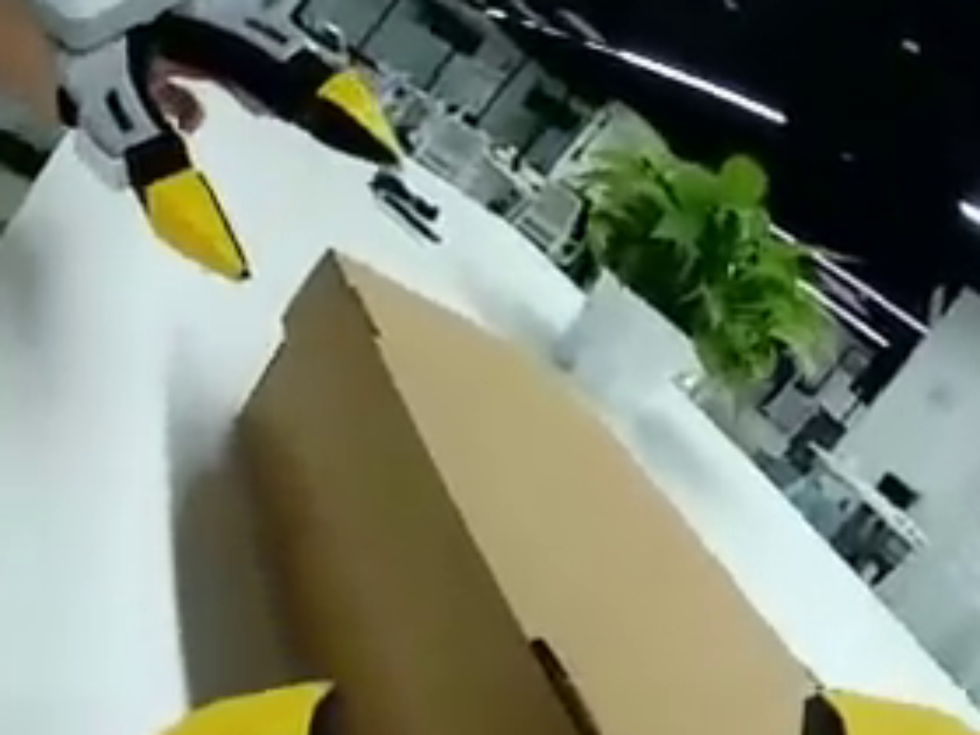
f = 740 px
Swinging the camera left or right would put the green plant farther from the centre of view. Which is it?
left
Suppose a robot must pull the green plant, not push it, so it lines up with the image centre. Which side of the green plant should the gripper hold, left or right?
left
